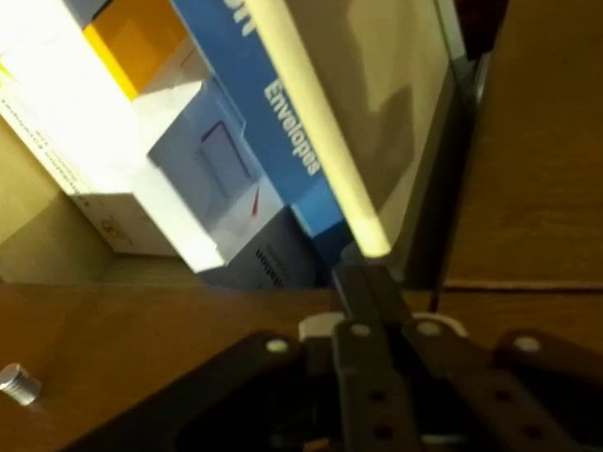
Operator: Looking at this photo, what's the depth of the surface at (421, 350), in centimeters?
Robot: About 12 cm from the camera.
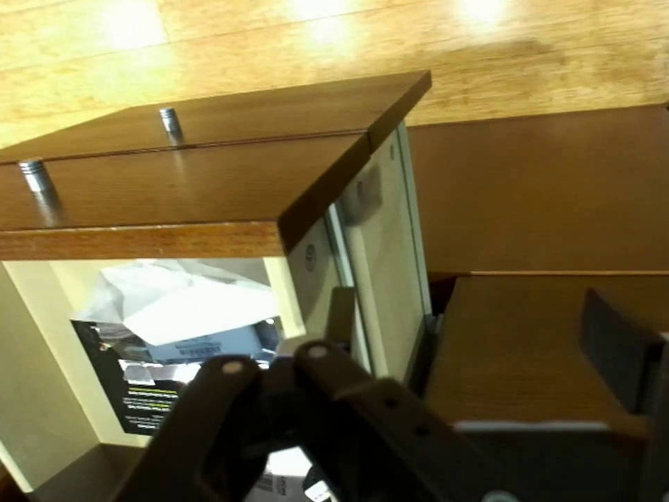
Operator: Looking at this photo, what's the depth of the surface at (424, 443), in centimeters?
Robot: About 8 cm from the camera.
